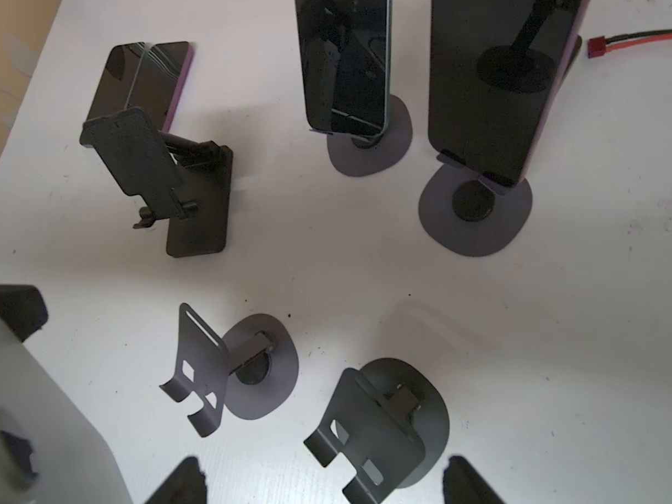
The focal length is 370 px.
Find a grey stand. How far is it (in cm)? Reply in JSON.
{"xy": [356, 161], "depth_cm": 35.5}
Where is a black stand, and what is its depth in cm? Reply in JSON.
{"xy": [202, 163], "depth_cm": 41.4}
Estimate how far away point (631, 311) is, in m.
0.251
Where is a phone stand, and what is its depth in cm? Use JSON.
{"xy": [257, 349], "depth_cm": 31.6}
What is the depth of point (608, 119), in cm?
28.9
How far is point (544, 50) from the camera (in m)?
0.165
